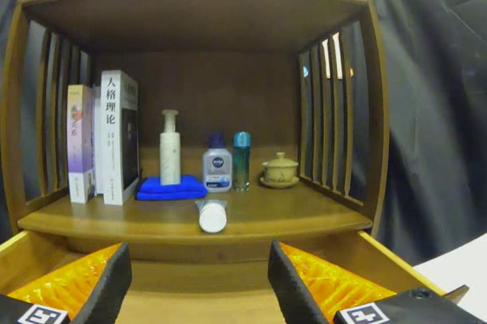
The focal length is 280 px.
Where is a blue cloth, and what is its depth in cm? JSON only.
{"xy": [152, 191], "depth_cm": 52.0}
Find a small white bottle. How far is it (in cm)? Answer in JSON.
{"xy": [218, 157], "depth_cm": 58.2}
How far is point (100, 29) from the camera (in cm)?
49.5
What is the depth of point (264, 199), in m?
0.529
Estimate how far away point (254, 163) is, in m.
0.705
